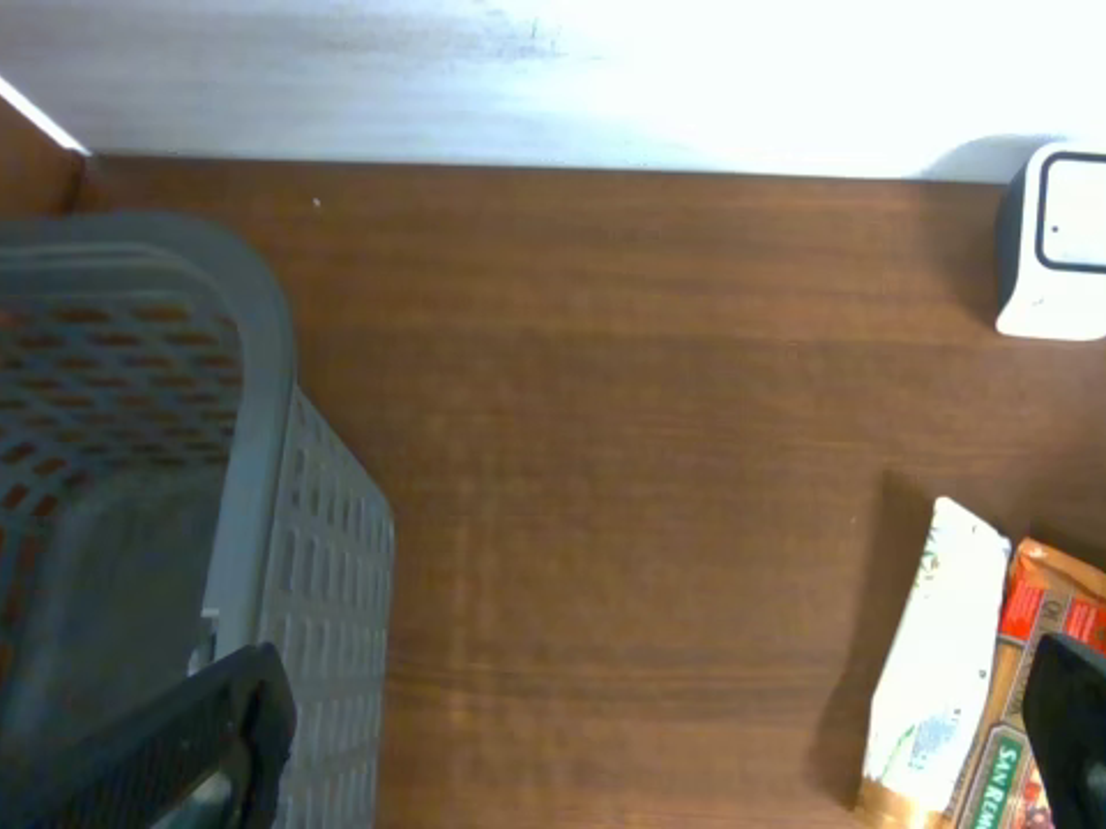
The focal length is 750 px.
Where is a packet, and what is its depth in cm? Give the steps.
Pixel: (929, 694)
Edge pixels: (887, 656), (986, 684)
Size in pixels = sqrt((986 - 887)**2 + (684 - 656)**2) = 103 px
Actual size ~ 6.3 cm
Distance = focal length * actual size / size in pixels = 750 * 6.3 / 103 = 45.9 cm
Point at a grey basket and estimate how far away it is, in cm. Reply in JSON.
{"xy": [162, 530], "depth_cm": 52.3}
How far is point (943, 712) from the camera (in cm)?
46.5
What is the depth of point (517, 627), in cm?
51.8
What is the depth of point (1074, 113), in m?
0.550
